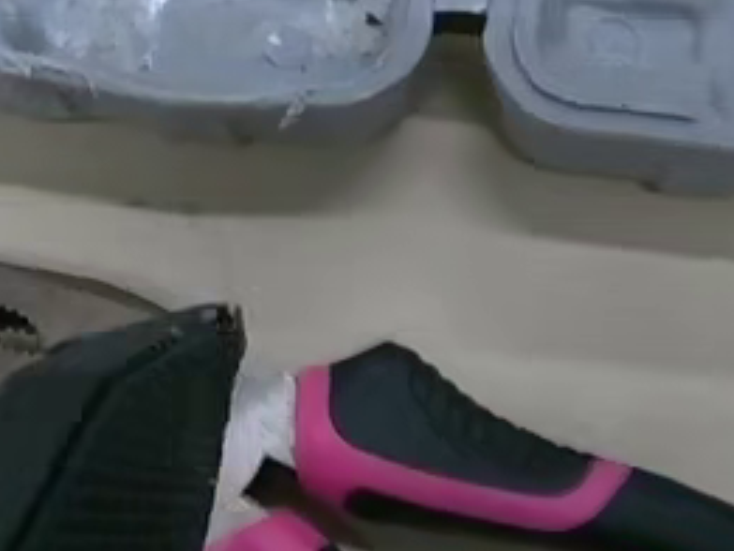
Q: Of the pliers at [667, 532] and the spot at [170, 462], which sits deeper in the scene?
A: The pliers at [667, 532]
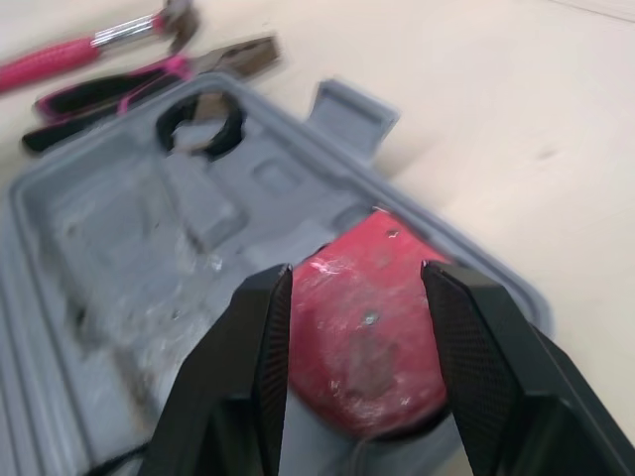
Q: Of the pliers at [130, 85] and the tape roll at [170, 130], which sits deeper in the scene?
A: The pliers
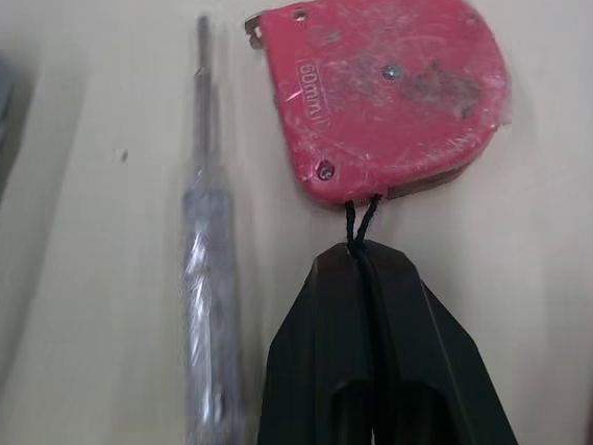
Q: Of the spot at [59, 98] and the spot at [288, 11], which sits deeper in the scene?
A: The spot at [59, 98]
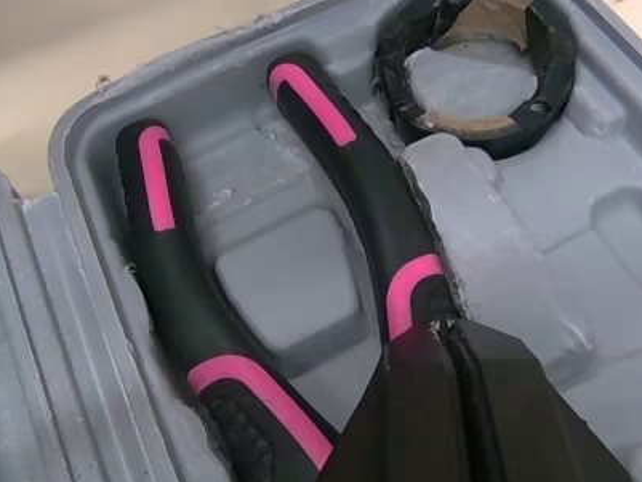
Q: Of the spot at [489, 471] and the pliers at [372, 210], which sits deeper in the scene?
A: The pliers at [372, 210]
